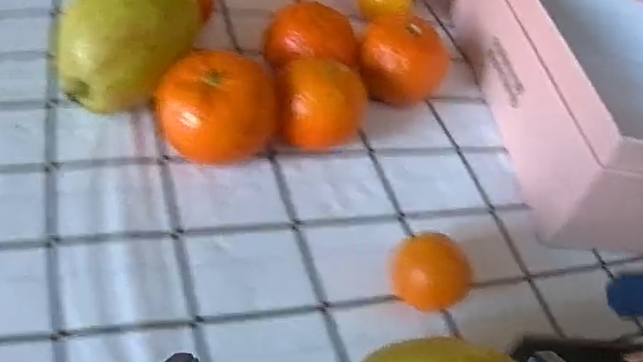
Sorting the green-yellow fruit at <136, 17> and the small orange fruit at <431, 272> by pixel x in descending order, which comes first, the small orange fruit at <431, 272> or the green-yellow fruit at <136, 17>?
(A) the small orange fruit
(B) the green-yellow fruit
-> (A) the small orange fruit
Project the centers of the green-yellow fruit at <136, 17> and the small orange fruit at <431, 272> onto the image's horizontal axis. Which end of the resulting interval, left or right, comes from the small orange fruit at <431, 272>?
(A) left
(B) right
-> (B) right
